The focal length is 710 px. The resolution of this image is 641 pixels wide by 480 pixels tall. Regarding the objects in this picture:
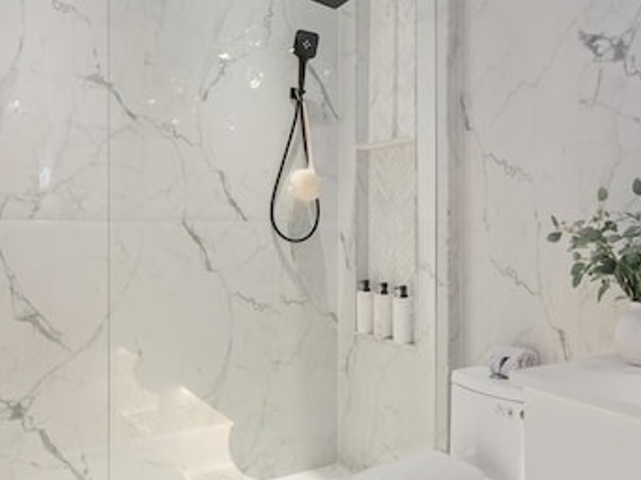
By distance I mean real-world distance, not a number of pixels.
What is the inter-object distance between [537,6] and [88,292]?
1.67 meters

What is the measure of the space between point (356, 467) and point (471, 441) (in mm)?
574

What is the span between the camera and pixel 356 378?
2493 mm

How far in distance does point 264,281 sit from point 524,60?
1.09 m

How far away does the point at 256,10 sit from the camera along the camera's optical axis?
2.24 m

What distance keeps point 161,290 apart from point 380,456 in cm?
95

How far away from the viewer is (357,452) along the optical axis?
8.19ft

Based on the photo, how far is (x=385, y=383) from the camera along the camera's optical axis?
254 cm

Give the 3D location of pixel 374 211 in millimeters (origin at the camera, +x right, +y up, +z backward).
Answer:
(195, 101, -2493)

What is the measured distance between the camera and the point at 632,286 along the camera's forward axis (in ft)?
5.18

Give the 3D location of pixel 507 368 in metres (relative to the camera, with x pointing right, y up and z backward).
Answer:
(0.54, -0.37, -2.01)

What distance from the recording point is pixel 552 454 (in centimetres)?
138

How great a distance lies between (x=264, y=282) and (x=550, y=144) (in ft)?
3.30

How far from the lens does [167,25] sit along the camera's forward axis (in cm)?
218

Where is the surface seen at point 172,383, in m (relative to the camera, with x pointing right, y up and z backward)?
(-0.44, -0.43, -2.27)

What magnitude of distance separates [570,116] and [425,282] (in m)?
0.82

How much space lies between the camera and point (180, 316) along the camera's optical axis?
2244mm

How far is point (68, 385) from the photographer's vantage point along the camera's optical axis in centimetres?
243
